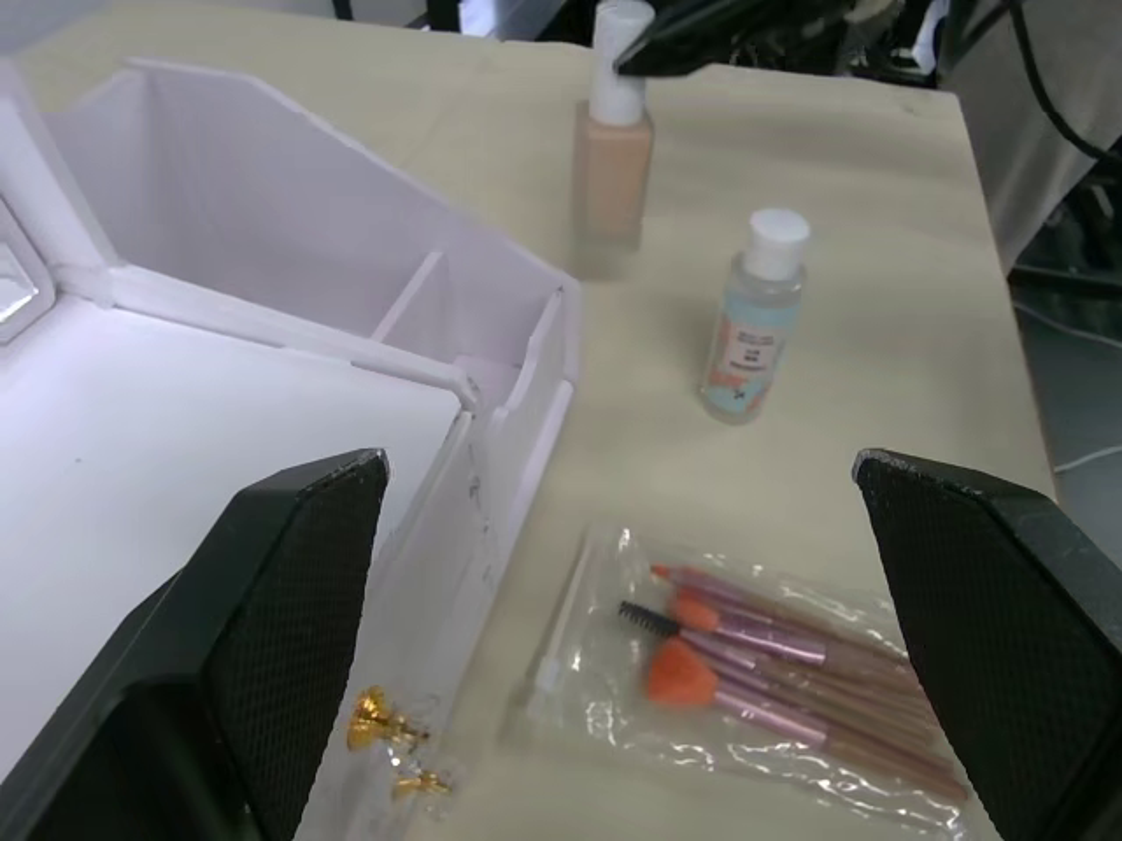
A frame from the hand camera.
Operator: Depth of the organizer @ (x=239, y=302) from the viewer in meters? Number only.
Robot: 0.189
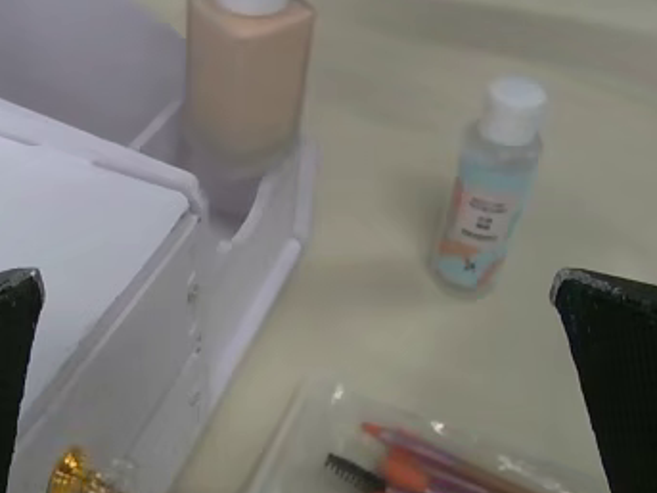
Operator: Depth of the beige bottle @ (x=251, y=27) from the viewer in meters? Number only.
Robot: 0.261
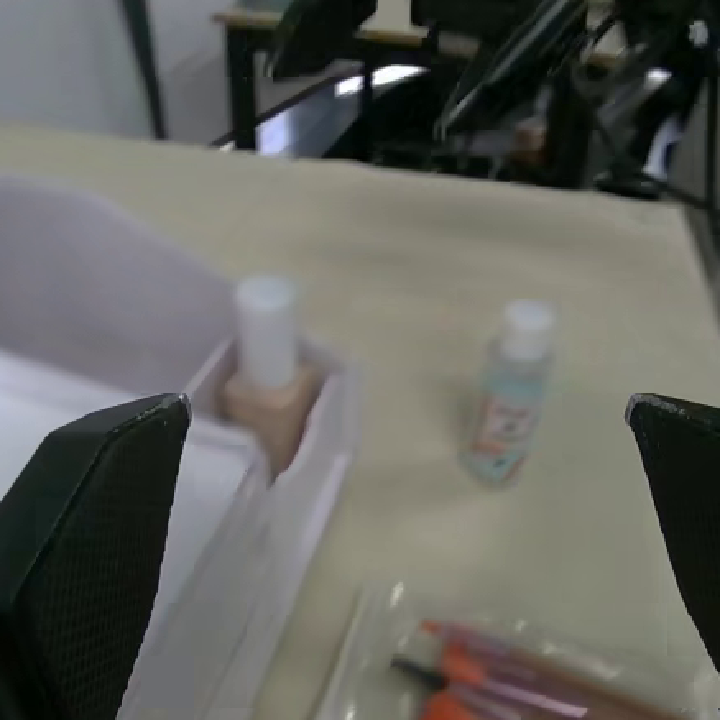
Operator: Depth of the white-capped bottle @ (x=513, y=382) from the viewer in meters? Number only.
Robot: 0.304
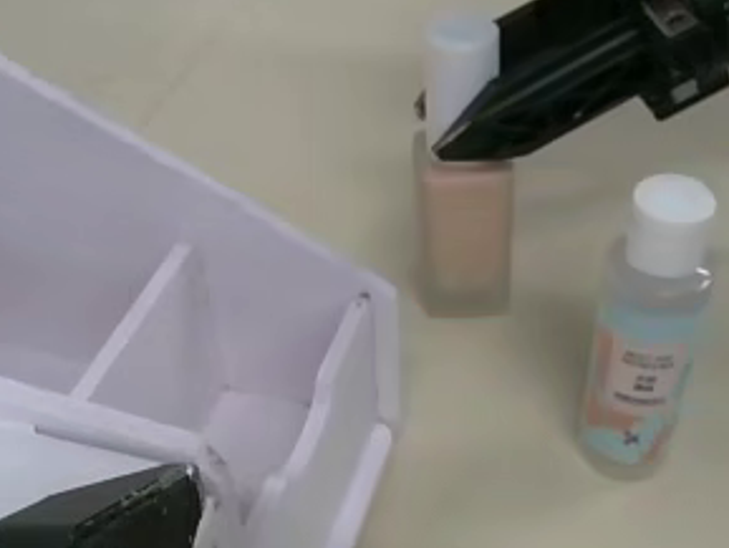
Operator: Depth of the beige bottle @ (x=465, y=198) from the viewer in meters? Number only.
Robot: 0.350
